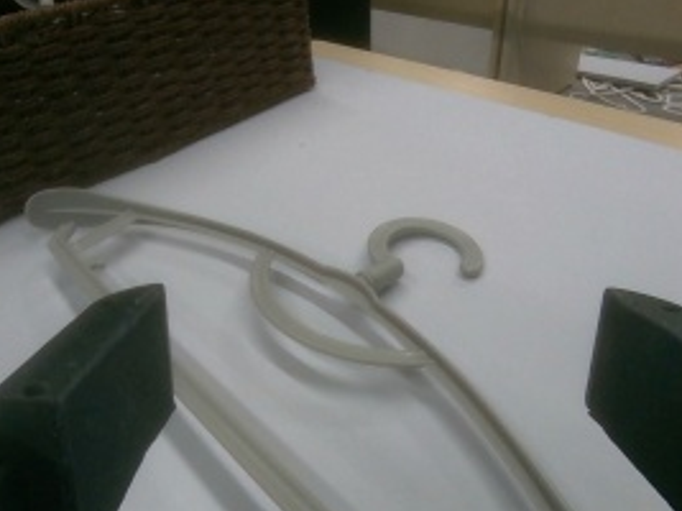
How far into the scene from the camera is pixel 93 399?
7.0 cm

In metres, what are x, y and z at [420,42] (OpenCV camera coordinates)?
(0.287, -0.773, 2.052)

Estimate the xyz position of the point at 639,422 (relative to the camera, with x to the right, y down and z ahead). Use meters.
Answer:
(0.047, 0.026, 0.087)

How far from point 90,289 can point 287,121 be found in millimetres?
244

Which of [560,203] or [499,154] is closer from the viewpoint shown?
[560,203]

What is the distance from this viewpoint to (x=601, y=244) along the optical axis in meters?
0.318

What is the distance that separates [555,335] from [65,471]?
241 millimetres

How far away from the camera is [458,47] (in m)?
1.937

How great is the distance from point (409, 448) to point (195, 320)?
0.131m

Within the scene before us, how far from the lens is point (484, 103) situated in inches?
19.21

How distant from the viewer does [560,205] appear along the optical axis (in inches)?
13.85

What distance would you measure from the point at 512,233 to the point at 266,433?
188mm

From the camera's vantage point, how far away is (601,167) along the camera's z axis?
1.270 feet

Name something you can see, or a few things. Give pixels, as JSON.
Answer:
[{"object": "grey plastic clothes hanger", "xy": [325, 315]}]

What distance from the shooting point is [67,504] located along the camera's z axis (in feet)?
0.212

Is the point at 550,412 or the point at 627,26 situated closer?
the point at 550,412

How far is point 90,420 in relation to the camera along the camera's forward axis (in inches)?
2.72

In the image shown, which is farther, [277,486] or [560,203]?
[560,203]
